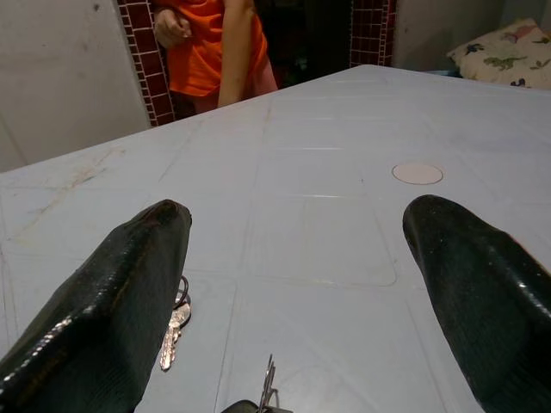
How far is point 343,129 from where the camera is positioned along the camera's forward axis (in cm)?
49.9

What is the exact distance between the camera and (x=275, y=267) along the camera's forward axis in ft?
0.862

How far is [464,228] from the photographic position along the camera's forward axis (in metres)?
0.078

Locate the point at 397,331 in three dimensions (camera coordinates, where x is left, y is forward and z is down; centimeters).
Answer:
(-7.2, 20.6, 7.7)

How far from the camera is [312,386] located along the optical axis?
0.595 ft

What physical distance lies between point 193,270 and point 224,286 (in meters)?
0.032

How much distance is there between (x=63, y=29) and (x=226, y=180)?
0.661 meters

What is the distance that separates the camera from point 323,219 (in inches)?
12.24

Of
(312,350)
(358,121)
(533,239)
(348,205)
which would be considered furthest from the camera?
(358,121)

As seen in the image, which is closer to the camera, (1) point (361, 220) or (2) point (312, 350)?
(2) point (312, 350)

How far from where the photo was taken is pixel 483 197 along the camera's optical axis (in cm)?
32.2

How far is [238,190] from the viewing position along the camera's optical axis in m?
0.369

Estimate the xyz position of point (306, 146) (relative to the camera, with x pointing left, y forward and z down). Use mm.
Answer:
(-41, 454, -69)

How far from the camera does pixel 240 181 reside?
0.386m

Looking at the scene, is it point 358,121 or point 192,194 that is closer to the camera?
point 192,194

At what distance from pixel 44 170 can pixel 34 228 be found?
15.4 centimetres

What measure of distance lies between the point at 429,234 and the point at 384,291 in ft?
0.516

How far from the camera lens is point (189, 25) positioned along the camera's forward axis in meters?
0.799

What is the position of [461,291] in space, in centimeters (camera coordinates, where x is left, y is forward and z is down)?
(-4.1, 7.5, 2.0)

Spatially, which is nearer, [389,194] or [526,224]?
[526,224]

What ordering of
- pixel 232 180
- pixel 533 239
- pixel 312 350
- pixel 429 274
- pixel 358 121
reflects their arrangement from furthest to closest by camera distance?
pixel 358 121 > pixel 232 180 > pixel 533 239 > pixel 312 350 > pixel 429 274

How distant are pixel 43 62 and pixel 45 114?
111 millimetres

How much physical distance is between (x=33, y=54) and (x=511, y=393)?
973 millimetres
